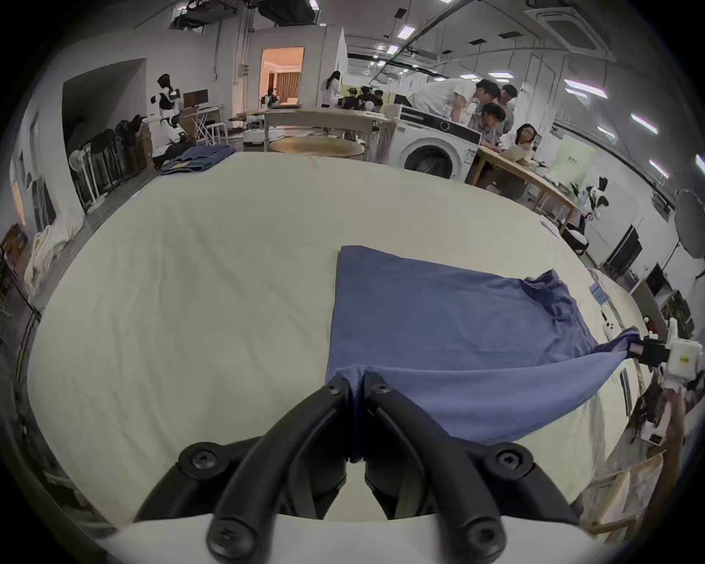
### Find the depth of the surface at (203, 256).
28.7 cm

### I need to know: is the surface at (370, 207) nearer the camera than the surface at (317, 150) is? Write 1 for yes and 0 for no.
1

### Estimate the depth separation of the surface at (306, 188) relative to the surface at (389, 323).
23.2 cm

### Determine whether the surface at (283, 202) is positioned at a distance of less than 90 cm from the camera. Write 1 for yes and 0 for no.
1

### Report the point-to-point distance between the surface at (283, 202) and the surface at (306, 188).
10.1 cm

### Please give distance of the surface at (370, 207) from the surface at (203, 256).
36.4 cm

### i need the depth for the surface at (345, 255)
33.2 cm

